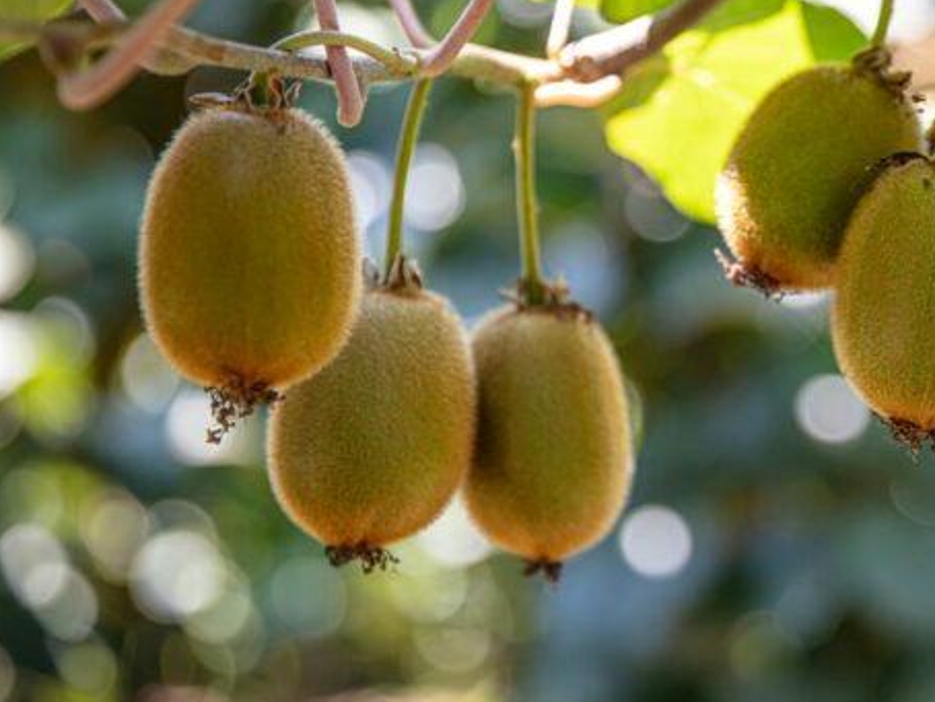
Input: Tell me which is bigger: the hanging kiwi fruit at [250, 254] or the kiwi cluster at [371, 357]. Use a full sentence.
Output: Between the hanging kiwi fruit at [250, 254] and the kiwi cluster at [371, 357], the physically larger object is the kiwi cluster.
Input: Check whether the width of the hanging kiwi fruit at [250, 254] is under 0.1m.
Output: Yes
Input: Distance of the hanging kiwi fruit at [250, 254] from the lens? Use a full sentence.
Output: In this image, the depth of the hanging kiwi fruit at [250, 254] is roughly 0.621m.
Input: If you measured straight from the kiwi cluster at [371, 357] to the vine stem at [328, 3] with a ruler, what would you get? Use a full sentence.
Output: The straight-line distance between the kiwi cluster at [371, 357] and the vine stem at [328, 3] is 0.089m.
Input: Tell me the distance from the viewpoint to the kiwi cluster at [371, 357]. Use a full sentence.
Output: The kiwi cluster at [371, 357] has a depth from the camera of 0.671m.
